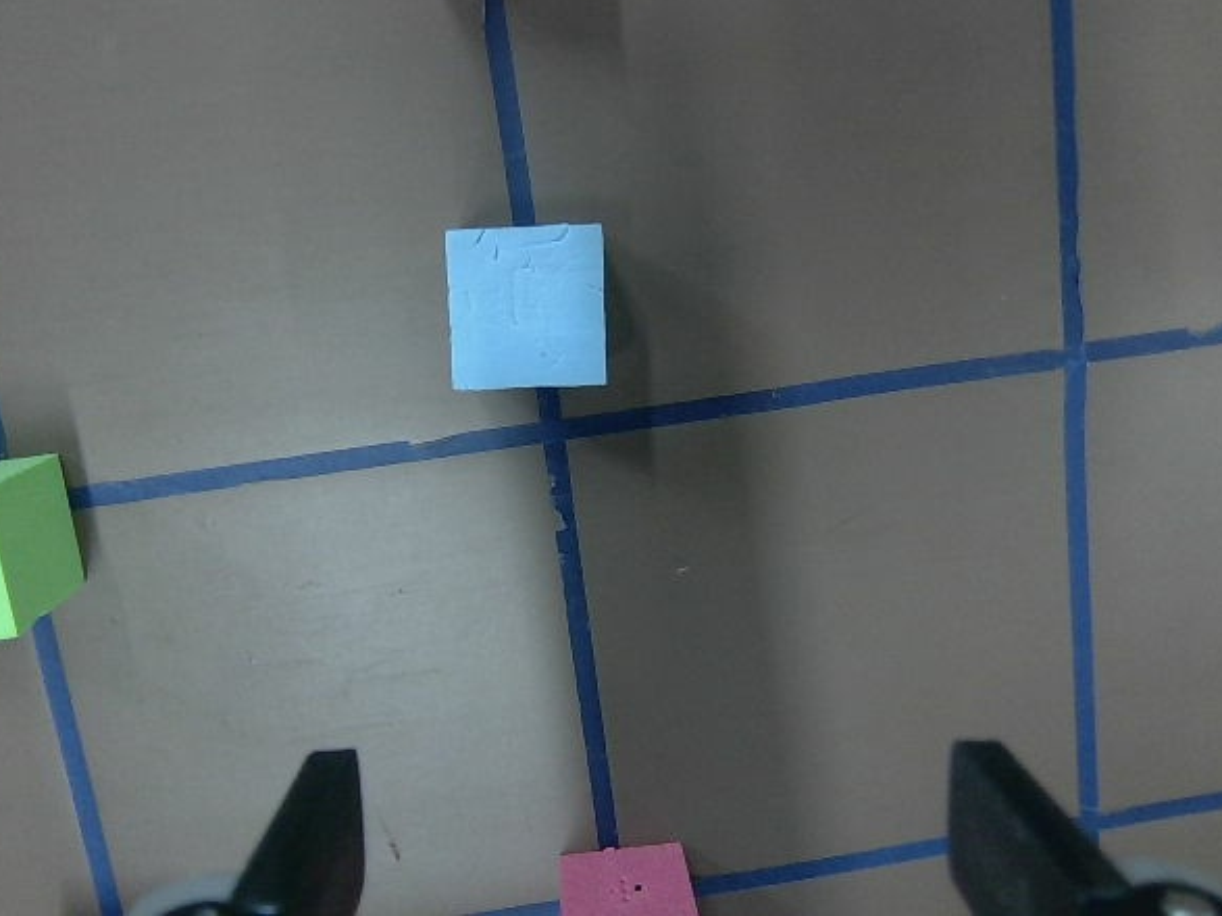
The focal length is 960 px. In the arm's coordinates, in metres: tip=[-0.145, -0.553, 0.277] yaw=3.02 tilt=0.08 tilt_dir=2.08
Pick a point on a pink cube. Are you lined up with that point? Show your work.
Pink cube: pixel (635, 879)
Going straight down, the gripper lands at: (572, 442)
Error right in the picture ≈ 0.028 m
Error up in the picture ≈ -0.204 m
Picture right, in the arm's axes = (cos(yaw), sin(yaw)) = (cos(3.02), sin(3.02)) = (-0.993, 0.121)
Picture up, in the arm's axes = (-sin(yaw), cos(yaw)) = (-0.121, -0.993)
Move = error right × picture right + error up × picture up = 0.028 × (-0.993, 0.121) + (-0.204) × (-0.121, -0.993) = (-0.003, 0.206) m
Goal = tip + move = (-0.145, -0.553) + (-0.003, 0.206) = (-0.148, -0.347) m
Length of the move = √((-0.003)² + 0.206²) = 0.206 m
Lined up (within 0.02 m)? 0.206 ≥ 0.02, so no
